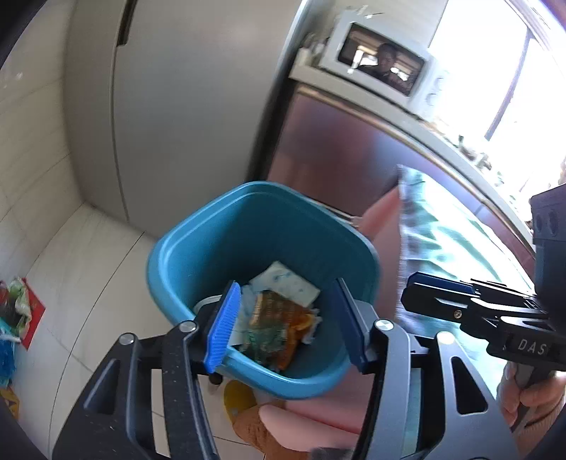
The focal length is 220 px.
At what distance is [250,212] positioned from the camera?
0.879 ft

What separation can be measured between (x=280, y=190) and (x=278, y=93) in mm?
357

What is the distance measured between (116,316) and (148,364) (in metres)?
0.851

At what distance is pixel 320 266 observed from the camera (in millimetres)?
286

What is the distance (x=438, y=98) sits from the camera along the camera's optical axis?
0.518m

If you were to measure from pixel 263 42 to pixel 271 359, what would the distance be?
0.545 m

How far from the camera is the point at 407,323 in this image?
138 mm

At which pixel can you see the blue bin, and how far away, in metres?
(198, 247), 0.216 metres

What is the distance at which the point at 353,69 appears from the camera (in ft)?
1.771

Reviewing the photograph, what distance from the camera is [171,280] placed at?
0.583 ft

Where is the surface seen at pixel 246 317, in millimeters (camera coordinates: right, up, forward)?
(-49, -111, 255)

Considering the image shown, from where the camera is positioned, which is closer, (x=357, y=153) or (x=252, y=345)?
(x=252, y=345)

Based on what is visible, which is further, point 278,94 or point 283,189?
point 278,94

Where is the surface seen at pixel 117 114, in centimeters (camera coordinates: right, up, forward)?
(-53.4, 36.5, 46.2)

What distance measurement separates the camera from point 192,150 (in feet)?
1.730

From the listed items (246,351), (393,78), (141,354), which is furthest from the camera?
(393,78)

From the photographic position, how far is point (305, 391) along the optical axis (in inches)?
4.46

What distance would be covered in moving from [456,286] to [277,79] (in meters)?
0.488
